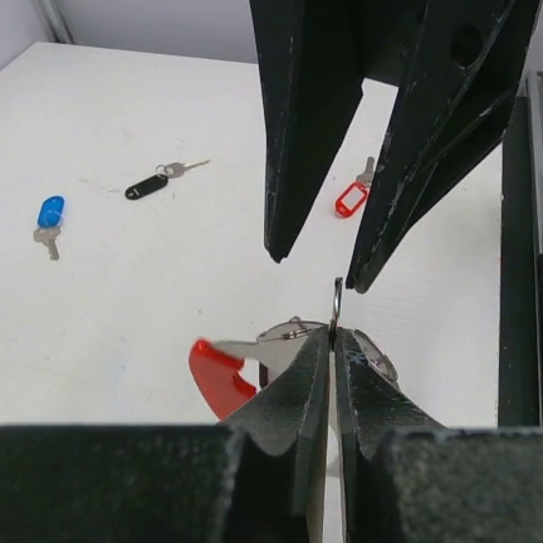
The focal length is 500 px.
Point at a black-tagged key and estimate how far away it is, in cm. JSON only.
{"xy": [156, 181], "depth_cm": 53.7}
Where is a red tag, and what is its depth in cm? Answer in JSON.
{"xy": [352, 199], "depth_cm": 51.9}
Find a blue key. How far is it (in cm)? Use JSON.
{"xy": [50, 215], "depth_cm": 50.4}
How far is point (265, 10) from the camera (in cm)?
13.4
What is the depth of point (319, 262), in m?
0.47
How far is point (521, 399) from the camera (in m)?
0.39
